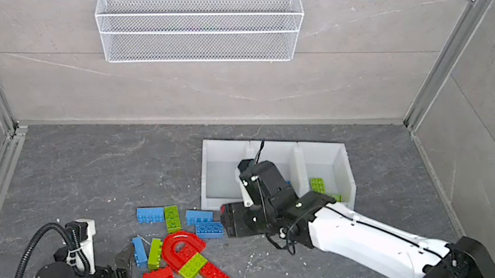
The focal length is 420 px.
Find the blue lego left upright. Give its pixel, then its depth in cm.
(142, 258), 93.2 cm
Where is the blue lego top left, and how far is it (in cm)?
(146, 214), 100.6 cm
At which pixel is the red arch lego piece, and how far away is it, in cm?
(178, 248), 97.3 cm
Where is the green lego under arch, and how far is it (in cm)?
(193, 267), 93.0 cm
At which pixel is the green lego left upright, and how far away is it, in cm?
(155, 255), 93.8 cm
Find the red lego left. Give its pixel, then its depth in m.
(161, 275), 0.919 m
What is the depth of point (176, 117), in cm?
127.1
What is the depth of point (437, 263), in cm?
48.8
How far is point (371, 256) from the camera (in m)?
0.555
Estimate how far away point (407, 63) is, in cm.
112.3
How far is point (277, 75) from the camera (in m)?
1.139
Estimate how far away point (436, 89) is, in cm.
115.1
